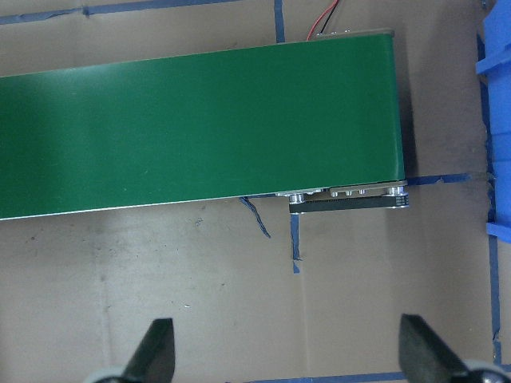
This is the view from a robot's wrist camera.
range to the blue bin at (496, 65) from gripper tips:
38.7 centimeters
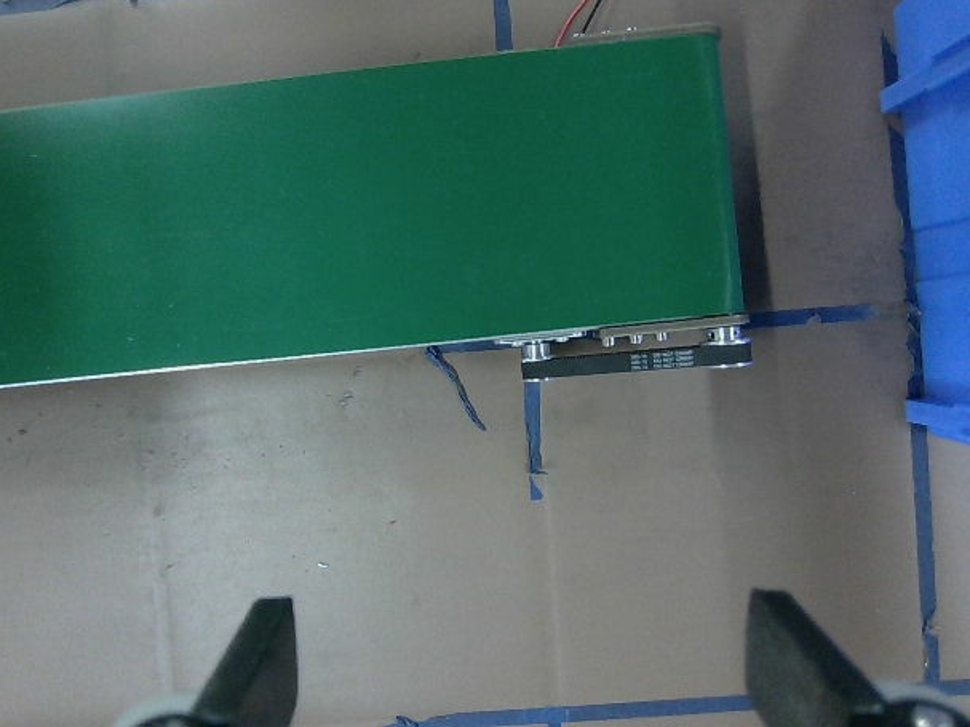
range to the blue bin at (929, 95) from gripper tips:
39.9 centimeters
